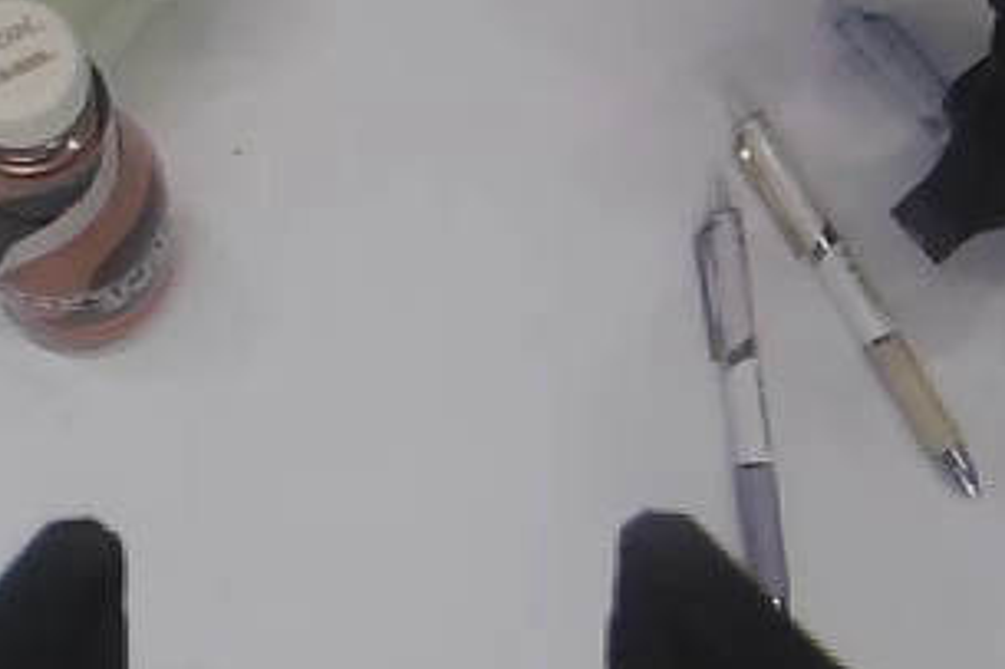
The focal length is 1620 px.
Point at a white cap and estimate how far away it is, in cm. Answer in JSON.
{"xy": [11, 60], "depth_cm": 36.5}
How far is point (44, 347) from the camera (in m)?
0.509
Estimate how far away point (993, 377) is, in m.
0.521
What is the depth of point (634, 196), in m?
0.536
